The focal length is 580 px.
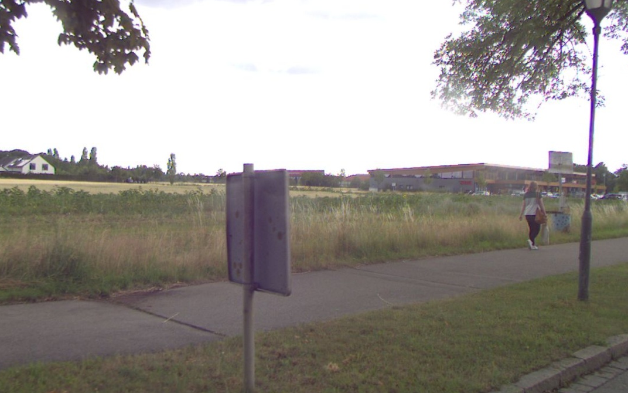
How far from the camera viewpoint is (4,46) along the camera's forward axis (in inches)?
167

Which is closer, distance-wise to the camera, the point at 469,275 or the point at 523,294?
the point at 523,294

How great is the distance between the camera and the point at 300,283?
8955 millimetres

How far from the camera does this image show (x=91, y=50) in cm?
395

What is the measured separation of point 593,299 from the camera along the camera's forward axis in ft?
26.3

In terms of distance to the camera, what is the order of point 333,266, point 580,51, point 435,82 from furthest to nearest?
point 580,51 > point 435,82 > point 333,266

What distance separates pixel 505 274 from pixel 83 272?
709cm

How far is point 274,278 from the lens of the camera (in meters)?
9.27

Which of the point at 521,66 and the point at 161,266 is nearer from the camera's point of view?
the point at 161,266

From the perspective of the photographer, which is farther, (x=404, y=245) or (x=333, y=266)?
(x=404, y=245)

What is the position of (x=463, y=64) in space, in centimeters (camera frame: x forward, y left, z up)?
(1195, -285, 248)

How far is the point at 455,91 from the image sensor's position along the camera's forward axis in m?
12.1

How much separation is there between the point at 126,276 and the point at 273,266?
285 centimetres

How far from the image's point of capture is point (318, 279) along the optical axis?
937 cm

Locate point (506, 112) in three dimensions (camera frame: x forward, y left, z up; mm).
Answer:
(13259, -4020, 1740)

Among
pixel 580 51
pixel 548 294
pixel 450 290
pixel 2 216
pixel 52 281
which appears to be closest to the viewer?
pixel 52 281

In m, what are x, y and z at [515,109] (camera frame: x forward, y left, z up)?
(13.80, -4.39, 1.85)

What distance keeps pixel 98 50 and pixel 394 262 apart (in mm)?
8459

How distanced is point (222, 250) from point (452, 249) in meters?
6.19

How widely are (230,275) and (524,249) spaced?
28.9ft

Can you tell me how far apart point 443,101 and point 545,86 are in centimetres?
313

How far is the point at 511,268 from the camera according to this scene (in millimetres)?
11567

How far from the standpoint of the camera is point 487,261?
12583 millimetres
